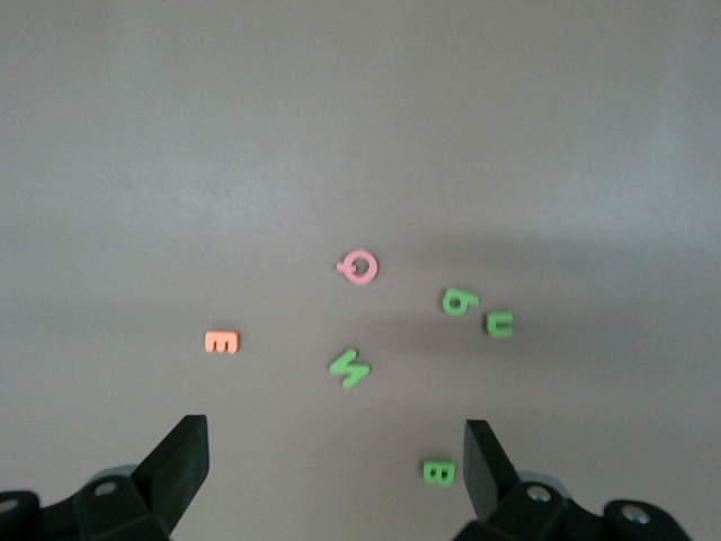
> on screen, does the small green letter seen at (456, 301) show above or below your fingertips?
above
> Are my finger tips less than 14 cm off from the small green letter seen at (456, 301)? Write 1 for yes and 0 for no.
0
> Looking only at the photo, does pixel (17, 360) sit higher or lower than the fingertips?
higher
